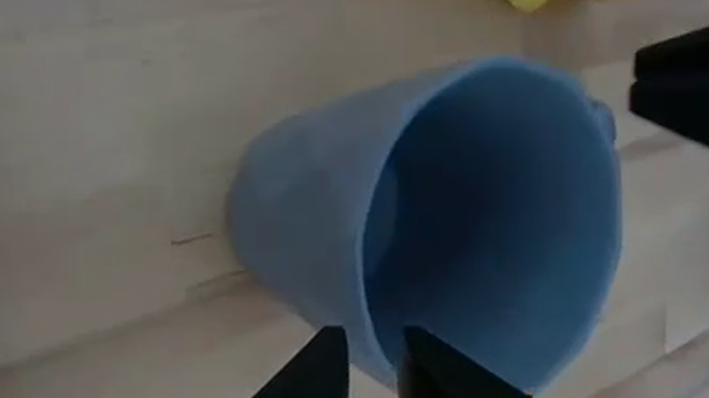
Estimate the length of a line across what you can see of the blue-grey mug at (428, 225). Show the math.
Real size ≈ 12.4 cm
Edges: (228, 225), (620, 225)
Apparent size = 620 - 228 = 392 px
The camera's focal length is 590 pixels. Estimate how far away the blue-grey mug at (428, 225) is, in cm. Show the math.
Distance = focal length × real size / apparent size = 590 × 12.4 / 392 = 18.7 cm
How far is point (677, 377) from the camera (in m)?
0.39
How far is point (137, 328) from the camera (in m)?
0.21
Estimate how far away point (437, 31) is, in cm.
24.4
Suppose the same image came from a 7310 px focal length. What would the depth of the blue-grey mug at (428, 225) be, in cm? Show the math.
Distance = focal length × real size / apparent size = 7310 × 12.4 / 392 = 231.2 cm
